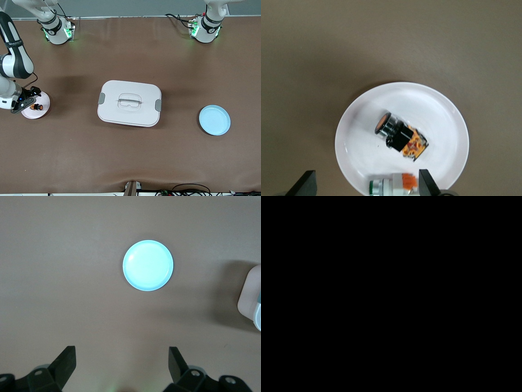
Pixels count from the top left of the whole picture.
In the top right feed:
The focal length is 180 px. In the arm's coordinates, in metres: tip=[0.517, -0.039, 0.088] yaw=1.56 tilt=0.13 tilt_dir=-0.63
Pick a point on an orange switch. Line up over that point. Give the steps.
Orange switch: pixel (400, 136)
Spot straight below the gripper: (375, 136)
Offset right in the image ≈ 0.035 m
Offset up in the image ≈ 0.010 m
Image right, in the arm's axes = (cos(yaw), sin(yaw)) = (cos(1.56), sin(1.56)) = (0.011, 1.000)
Image up, in the arm's axes = (-sin(yaw), cos(yaw)) = (-1.000, 0.011)
Move = offset right × image right + offset up × image up = 0.035 × (0.011, 1.000) + 0.010 × (-1.000, 0.011) = (-0.010, 0.035) m
New position = tip + move = (0.517, -0.039) + (-0.010, 0.035) = (0.507, -0.004) m
Length of the move = √((-0.010)² + 0.035²) = 0.036 m
Already lined up (within 0.02 m)? 0.036 ≥ 0.02, so no
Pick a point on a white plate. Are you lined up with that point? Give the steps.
White plate: pixel (445, 113)
Spot straight below the gripper: (375, 136)
Offset right in the image ≈ 0.098 m
Offset up in the image ≈ 0.035 m
Image right, in the arm's axes = (cos(yaw), sin(yaw)) = (cos(1.56), sin(1.56)) = (0.011, 1.000)
Image up, in the arm's axes = (-sin(yaw), cos(yaw)) = (-1.000, 0.011)
Move = offset right × image right + offset up × image up = 0.098 × (0.011, 1.000) + 0.035 × (-1.000, 0.011) = (-0.034, 0.098) m
New position = tip + move = (0.517, -0.039) + (-0.034, 0.098) = (0.483, 0.059) m
Length of the move = √((-0.034)² + 0.098²) = 0.104 m
Lined up (within 0.02 m)? 0.104 ≥ 0.02, so no
